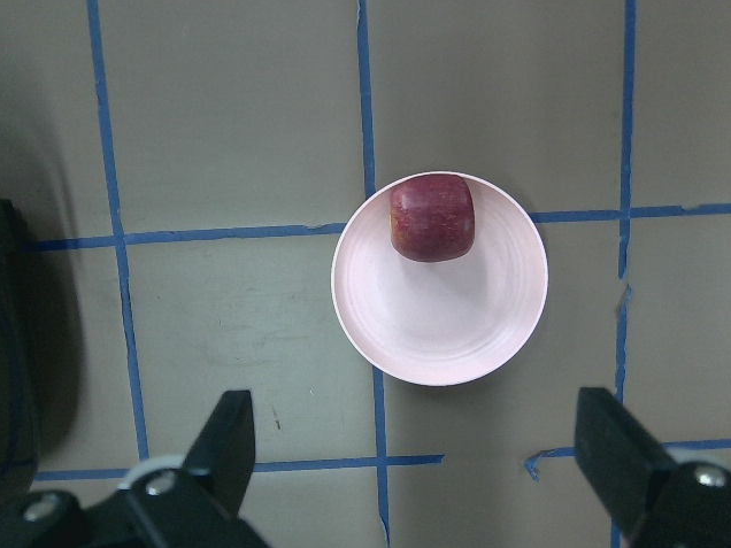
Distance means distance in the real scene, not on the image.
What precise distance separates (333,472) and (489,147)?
0.35 meters

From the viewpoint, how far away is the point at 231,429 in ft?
0.39

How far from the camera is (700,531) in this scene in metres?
0.09

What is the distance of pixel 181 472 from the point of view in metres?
0.10

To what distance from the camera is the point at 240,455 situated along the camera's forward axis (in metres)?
0.12

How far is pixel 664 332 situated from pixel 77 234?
567 mm

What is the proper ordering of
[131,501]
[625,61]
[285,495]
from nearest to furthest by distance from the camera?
[131,501] < [625,61] < [285,495]

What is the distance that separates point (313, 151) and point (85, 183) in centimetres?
21.3

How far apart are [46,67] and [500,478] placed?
0.58 meters

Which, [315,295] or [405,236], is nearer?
[405,236]

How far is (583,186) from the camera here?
49.9cm

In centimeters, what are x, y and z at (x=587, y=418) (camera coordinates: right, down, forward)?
(5.6, 3.6, 13.3)

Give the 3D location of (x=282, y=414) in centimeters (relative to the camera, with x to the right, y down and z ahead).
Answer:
(-8.1, 13.6, 51.8)

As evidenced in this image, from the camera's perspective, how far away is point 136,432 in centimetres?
52.0

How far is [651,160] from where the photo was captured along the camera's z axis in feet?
1.64

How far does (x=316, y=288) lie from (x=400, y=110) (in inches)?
7.18

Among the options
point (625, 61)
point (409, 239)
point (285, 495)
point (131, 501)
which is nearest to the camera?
point (131, 501)

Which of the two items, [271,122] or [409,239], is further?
[271,122]

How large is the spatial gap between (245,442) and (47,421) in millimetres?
491

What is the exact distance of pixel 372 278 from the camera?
496mm

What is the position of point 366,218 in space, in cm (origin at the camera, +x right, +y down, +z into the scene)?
(0.1, -5.0, 48.1)

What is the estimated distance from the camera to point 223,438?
11.5cm

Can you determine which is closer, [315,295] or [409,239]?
[409,239]
